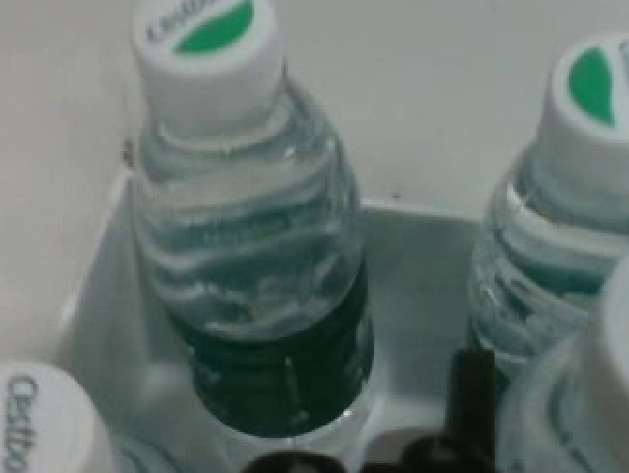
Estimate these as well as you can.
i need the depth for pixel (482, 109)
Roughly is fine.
49 centimetres
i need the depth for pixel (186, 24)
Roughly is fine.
26 centimetres
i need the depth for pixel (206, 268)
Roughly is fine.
30 centimetres
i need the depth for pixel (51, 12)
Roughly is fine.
54 centimetres
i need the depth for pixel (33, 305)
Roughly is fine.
45 centimetres
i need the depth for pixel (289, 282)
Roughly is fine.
31 centimetres
